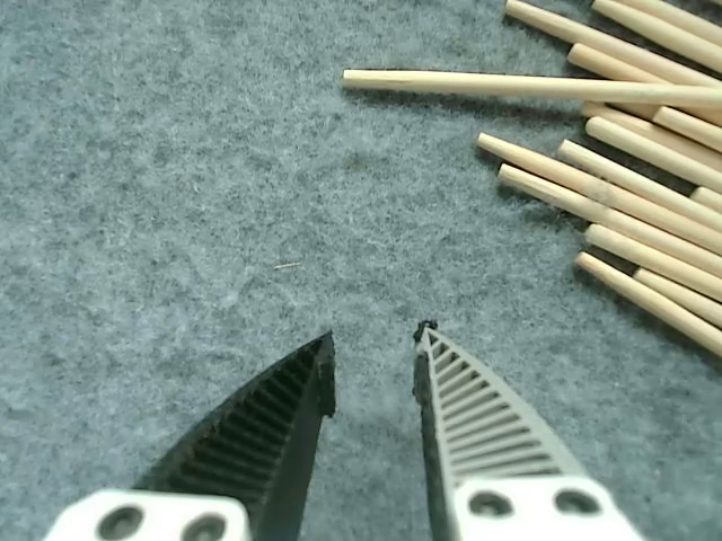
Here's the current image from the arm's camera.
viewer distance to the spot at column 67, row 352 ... 0.146 metres
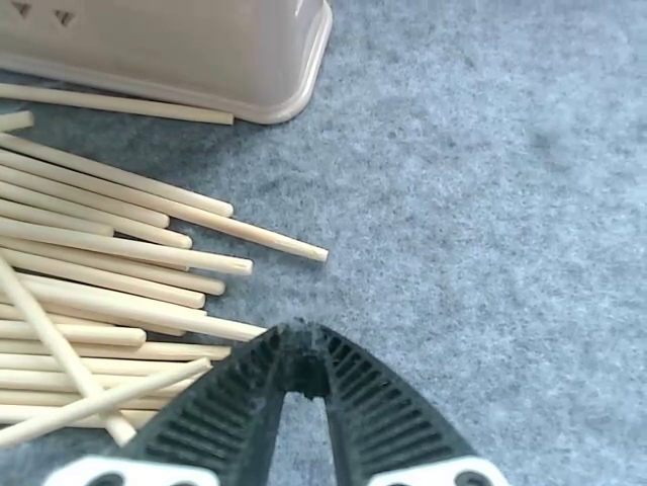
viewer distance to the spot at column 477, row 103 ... 0.194 metres
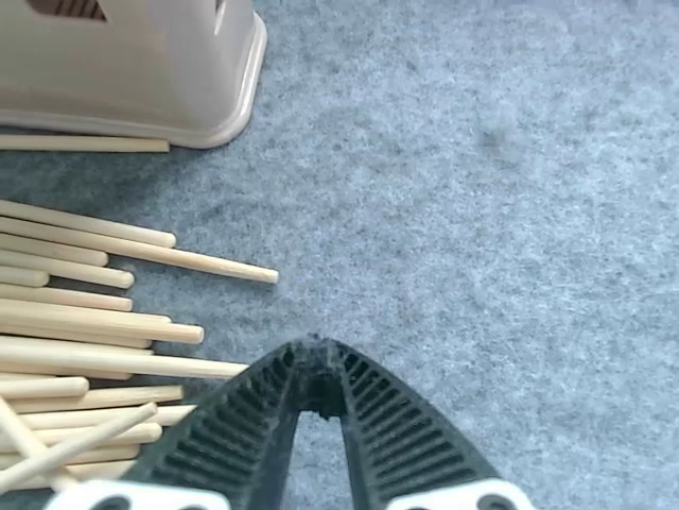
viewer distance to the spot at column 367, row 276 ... 0.171 metres
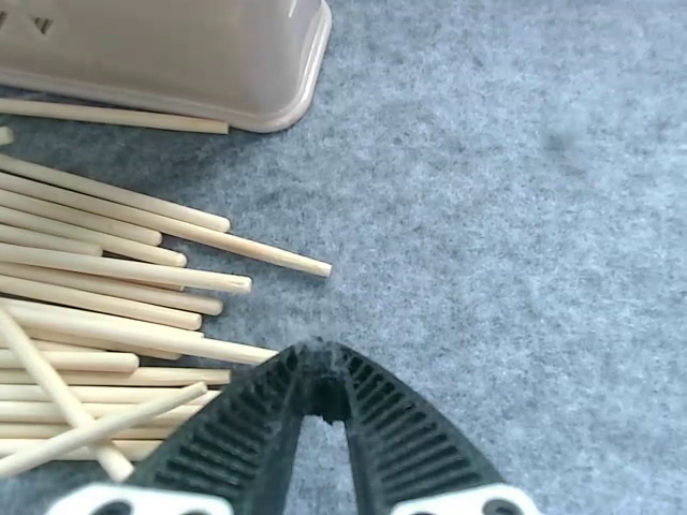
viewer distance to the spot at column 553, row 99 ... 0.196 metres
